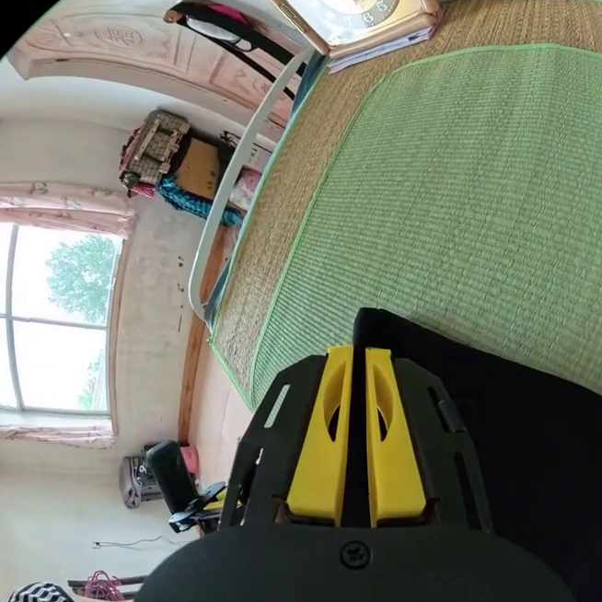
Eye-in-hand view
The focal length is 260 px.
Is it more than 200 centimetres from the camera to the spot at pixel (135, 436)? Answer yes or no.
yes

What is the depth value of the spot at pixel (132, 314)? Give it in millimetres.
Roughly 2529 millimetres.

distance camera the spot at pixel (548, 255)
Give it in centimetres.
Close to 13.9 centimetres.

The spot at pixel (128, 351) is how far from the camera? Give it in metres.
The spot at pixel (128, 351) sits about 2.562 metres away.

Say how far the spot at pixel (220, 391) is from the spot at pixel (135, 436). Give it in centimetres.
Somewhere around 169.3 centimetres.

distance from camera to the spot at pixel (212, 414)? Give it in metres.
It's roughly 2.366 metres from the lens.

